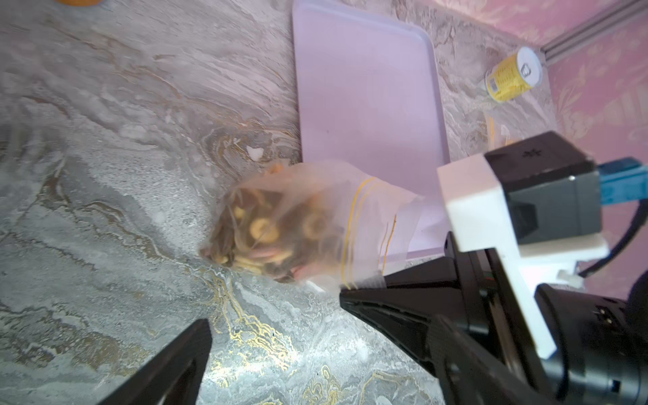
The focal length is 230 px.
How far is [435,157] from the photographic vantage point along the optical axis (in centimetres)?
39.9

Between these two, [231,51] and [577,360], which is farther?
[231,51]

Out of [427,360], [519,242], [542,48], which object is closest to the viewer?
[519,242]

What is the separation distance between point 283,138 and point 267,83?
7.5cm

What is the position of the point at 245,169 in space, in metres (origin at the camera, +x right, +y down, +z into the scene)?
(-0.095, -0.035, 0.286)

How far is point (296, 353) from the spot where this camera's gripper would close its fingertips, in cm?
22.5

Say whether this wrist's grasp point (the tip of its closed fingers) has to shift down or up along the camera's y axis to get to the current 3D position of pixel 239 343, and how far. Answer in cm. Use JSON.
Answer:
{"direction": "down", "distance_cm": 10.3}

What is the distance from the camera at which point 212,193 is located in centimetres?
26.9

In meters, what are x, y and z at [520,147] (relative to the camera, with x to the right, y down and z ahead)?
(0.080, -0.019, 0.091)

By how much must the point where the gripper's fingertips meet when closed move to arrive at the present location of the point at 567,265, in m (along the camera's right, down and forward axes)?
(0.104, -0.024, 0.000)

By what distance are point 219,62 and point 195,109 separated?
0.225 ft

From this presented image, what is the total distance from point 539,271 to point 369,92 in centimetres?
33.2

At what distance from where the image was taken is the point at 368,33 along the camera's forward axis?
1.255 ft

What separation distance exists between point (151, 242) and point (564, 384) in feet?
1.083

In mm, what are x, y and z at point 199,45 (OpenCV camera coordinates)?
(-153, -182, 286)

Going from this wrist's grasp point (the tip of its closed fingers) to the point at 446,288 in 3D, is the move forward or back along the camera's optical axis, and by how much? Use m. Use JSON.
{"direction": "forward", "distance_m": 0.043}

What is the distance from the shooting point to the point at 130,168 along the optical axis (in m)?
0.243

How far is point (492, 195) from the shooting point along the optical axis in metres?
0.083

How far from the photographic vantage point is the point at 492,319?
0.121m

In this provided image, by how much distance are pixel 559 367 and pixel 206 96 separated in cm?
36.6

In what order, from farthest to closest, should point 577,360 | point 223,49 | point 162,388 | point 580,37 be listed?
1. point 580,37
2. point 223,49
3. point 577,360
4. point 162,388

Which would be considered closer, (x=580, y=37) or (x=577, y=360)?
(x=577, y=360)

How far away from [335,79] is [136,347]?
1.284ft

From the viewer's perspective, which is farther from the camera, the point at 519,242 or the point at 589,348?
the point at 589,348

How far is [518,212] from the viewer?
0.082m

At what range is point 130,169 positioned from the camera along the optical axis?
9.58 inches

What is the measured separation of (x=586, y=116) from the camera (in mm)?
570
